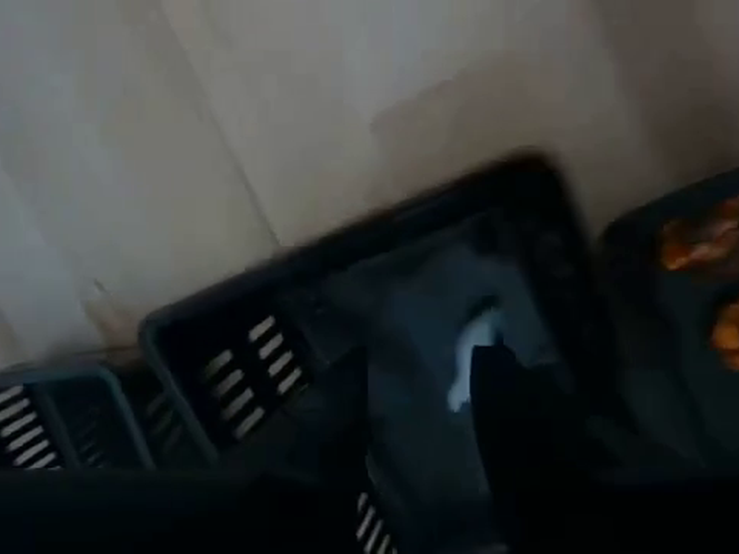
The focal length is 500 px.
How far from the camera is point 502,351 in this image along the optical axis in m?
0.102

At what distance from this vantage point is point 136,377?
0.462 ft

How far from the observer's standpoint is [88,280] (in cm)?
19.6

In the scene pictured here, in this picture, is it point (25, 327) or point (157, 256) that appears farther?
point (25, 327)

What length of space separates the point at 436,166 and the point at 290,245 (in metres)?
0.056

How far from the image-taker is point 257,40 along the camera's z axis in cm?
15.5

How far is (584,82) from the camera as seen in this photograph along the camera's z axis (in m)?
0.136

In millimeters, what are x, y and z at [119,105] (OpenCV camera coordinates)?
(-86, -59, 172)

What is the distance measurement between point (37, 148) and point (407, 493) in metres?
0.188

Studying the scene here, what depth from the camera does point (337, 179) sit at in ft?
0.527

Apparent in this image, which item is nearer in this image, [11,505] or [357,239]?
[11,505]

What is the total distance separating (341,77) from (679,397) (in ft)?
0.466

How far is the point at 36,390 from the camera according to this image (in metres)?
0.211

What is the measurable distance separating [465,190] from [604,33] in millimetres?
72

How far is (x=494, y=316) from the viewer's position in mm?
158

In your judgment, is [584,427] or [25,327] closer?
[584,427]

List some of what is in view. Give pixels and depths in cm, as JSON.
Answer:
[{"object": "black tray", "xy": [331, 311], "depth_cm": 17.1}]

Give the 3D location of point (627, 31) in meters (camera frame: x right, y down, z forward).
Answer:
(0.068, -0.065, 0.131)
